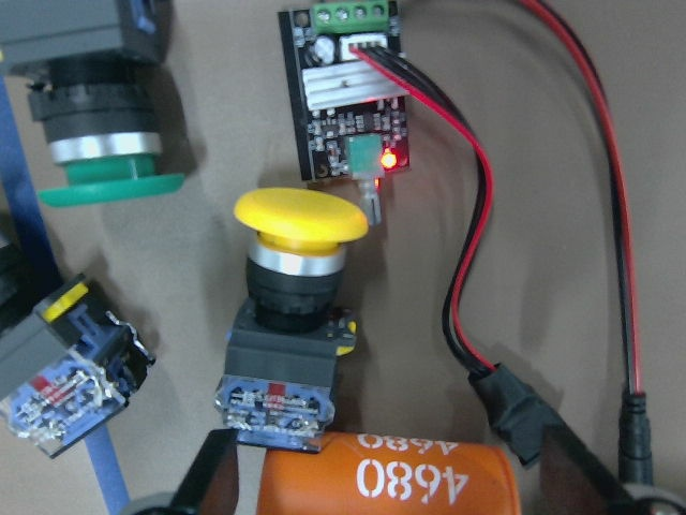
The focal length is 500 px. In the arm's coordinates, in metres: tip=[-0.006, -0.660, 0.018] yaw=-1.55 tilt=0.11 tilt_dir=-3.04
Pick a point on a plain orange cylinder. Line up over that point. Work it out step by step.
Plain orange cylinder: at (362, 474)
Going straight down, the gripper lands at: (379, 400)
Error right in the picture ≈ -0.008 m
Error up in the picture ≈ -0.007 m
Picture right, in the arm's axes = (cos(yaw), sin(yaw)) = (cos(-1.55), sin(-1.55)) = (0.021, -1.000)
Picture up, in the arm's axes = (-sin(yaw), cos(yaw)) = (1.000, 0.021)
Move = error right * picture right + error up * picture up = -0.008 * (0.021, -1.000) + (-0.007) * (1.000, 0.021) = (-0.007, 0.008) m
New position = tip + move = (-0.006, -0.660) + (-0.007, 0.008) = (-0.013, -0.652) m
Distance to move = sqrt((-0.007)^2 + 0.008^2) = 0.011 m
Lined up to begin with (within 0.02 m)? 0.011 < 0.02, so yes
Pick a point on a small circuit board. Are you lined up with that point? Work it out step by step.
Small circuit board: at (344, 101)
Going straight down, the gripper lands at: (379, 400)
Error right in the picture ≈ -0.011 m
Error up in the picture ≈ 0.105 m
Picture right, in the arm's axes = (cos(yaw), sin(yaw)) = (cos(-1.55), sin(-1.55)) = (0.021, -1.000)
Picture up, in the arm's axes = (-sin(yaw), cos(yaw)) = (1.000, 0.021)
Move = error right * picture right + error up * picture up = -0.011 * (0.021, -1.000) + 0.105 * (1.000, 0.021) = (0.105, 0.013) m
New position = tip + move = (-0.006, -0.660) + (0.105, 0.013) = (0.099, -0.647) m
Distance to move = sqrt(0.105^2 + 0.013^2) = 0.106 m
Lined up (within 0.02 m)? 0.106 >= 0.02, so no
